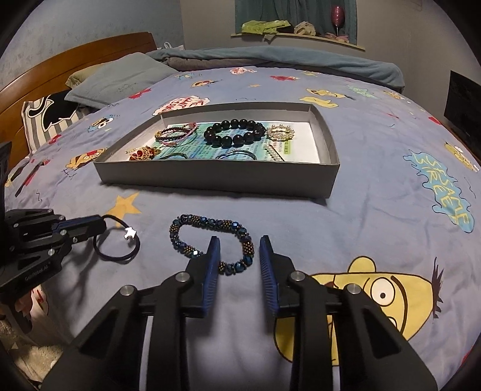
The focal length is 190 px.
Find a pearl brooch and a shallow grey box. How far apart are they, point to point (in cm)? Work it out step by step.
Pearl brooch: at (279, 132), depth: about 25.5 cm
Shallow grey box: at (216, 176), depth: about 16.1 cm
Offset in the image plane: about 11.0 cm
Depth offset = 25.5 - 16.1 = 9.4 cm
Distance = sqrt(offset in the image plane^2 + depth offset^2) = sqrt(11.0^2 + 9.4^2) = 14.5 cm
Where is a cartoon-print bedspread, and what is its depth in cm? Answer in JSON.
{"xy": [375, 192], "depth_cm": 15.5}
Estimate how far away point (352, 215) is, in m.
0.137
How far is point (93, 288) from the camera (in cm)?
12.3
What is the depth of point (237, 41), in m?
1.681
